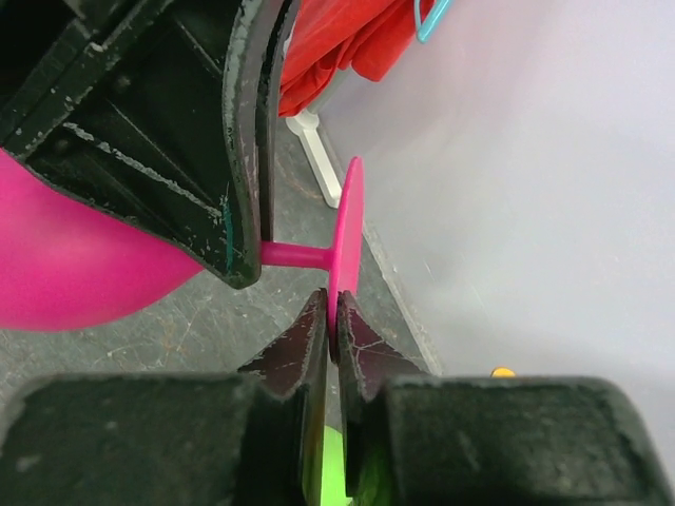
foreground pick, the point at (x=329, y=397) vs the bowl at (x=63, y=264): The bowl at (x=63, y=264)
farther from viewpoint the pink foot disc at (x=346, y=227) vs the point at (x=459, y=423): The pink foot disc at (x=346, y=227)
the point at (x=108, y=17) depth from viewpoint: 3.1 inches
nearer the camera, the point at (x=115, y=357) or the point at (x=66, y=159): The point at (x=66, y=159)
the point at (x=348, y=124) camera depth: 29.1 inches
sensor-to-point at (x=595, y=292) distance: 21.1 inches
